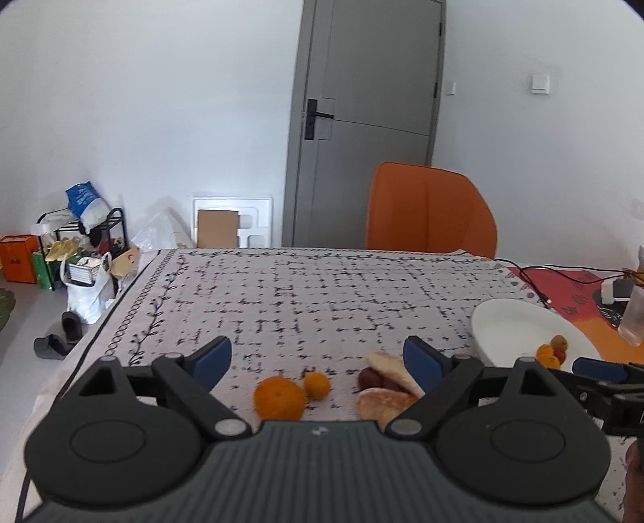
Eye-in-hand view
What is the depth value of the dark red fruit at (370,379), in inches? 10.0 inches.
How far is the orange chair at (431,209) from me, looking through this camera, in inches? 34.0 inches.
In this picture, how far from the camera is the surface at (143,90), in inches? 50.3 inches.
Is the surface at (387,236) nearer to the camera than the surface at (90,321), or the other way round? The surface at (387,236).
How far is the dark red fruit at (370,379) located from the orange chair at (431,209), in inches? 28.9 inches.
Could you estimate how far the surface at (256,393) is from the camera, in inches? 8.5 inches.
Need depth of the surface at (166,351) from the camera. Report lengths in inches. 10.7 inches.
